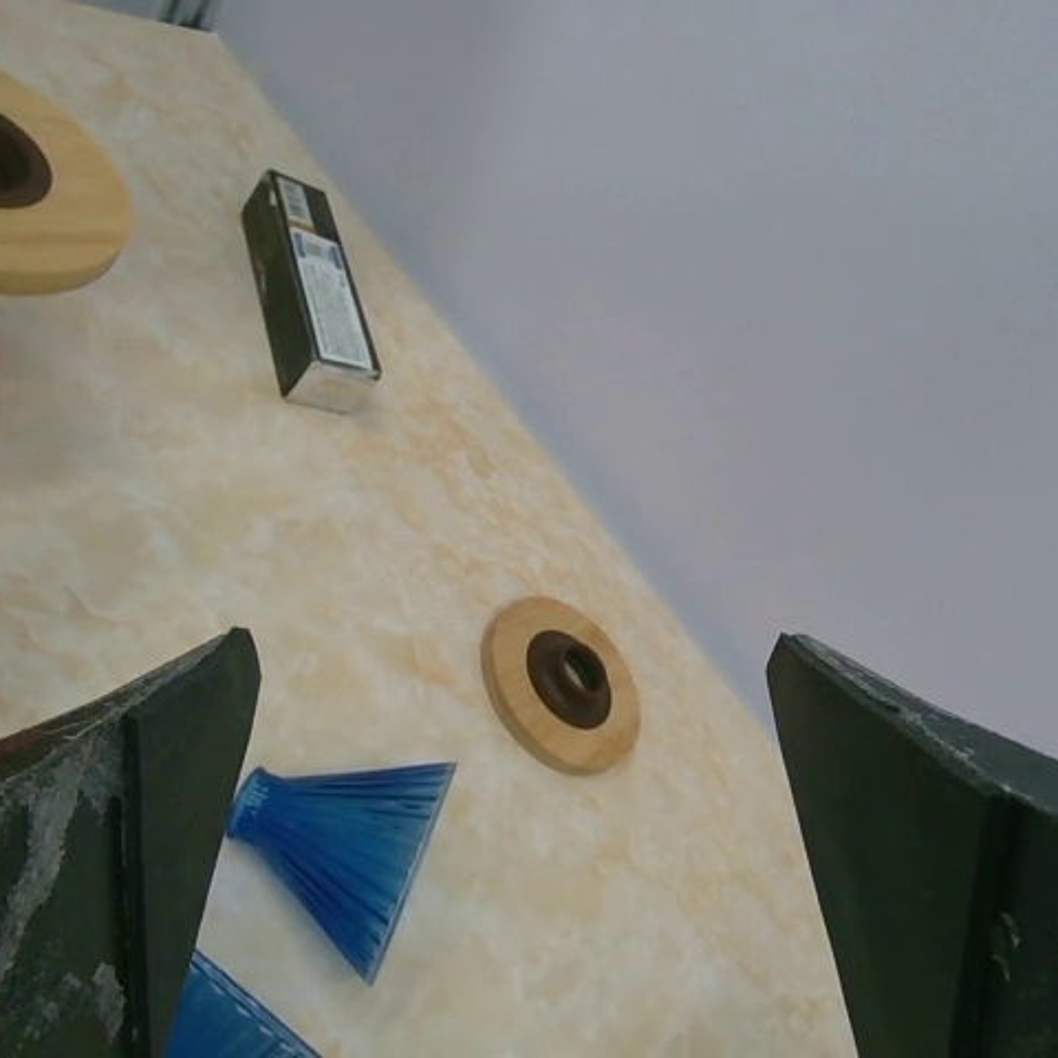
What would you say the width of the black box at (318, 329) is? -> 2.4 in
